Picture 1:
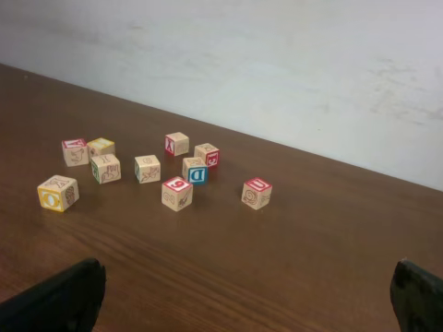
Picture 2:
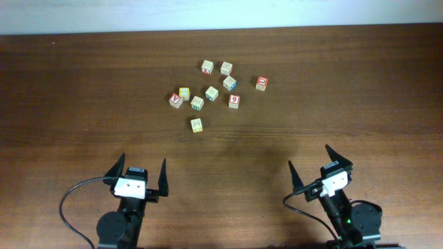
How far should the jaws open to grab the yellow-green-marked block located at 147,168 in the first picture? That'd be about 1.4 inches.
